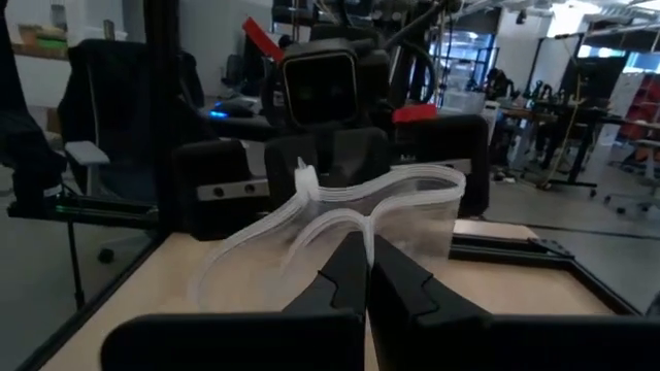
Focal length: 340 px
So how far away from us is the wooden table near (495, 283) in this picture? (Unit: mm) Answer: 544 millimeters
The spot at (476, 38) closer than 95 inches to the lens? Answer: No
